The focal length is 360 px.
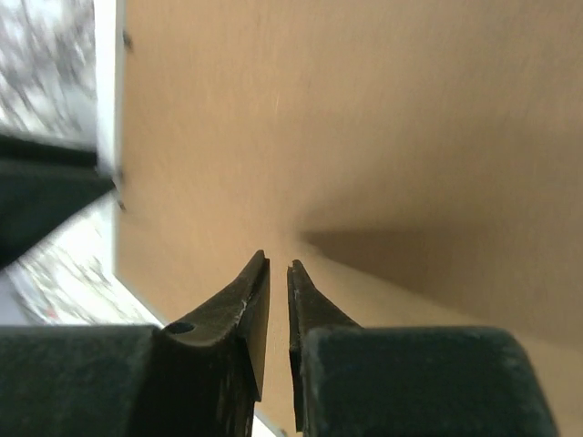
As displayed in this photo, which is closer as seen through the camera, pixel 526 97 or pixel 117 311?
pixel 526 97

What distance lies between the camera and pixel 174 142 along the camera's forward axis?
18.1 centimetres

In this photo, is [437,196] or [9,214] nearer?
[437,196]

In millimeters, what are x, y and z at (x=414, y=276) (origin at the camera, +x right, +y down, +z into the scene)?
(47, 22, 139)

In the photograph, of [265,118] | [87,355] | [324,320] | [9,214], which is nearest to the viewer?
[87,355]

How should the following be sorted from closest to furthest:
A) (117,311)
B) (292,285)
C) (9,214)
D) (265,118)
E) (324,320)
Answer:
1. (324,320)
2. (292,285)
3. (265,118)
4. (9,214)
5. (117,311)

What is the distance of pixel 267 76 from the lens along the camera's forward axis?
13.4 centimetres

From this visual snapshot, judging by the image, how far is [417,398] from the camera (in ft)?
0.101

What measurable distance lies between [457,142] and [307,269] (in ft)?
0.288

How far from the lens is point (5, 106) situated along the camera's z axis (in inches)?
11.91

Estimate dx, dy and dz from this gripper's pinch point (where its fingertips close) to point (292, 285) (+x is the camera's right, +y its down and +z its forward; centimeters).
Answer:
(0.5, 0.1, -3.7)

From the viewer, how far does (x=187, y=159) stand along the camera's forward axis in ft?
0.593

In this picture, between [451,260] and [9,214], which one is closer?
[451,260]

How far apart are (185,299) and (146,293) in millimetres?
51

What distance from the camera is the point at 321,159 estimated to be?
138 millimetres

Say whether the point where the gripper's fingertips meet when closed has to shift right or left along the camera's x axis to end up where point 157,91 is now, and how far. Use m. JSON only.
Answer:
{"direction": "left", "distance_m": 0.060}

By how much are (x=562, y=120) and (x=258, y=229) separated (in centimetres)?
12.5

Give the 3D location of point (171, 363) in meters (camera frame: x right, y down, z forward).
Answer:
(-0.014, 0.016, 0.039)

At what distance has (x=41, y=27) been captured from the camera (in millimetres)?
218

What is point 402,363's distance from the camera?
33 mm

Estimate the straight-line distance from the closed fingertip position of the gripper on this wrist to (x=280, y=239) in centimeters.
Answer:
2.4

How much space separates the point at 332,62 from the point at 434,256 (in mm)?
78

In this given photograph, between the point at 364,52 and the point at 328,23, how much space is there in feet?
0.050

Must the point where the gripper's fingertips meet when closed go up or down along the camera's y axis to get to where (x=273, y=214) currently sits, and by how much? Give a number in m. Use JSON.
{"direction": "up", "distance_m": 0.023}

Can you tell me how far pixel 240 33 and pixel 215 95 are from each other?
0.029 meters

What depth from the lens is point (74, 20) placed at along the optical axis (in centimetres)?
19.7

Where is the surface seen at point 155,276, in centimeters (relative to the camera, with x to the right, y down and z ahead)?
(-10.2, 4.1, 26.2)
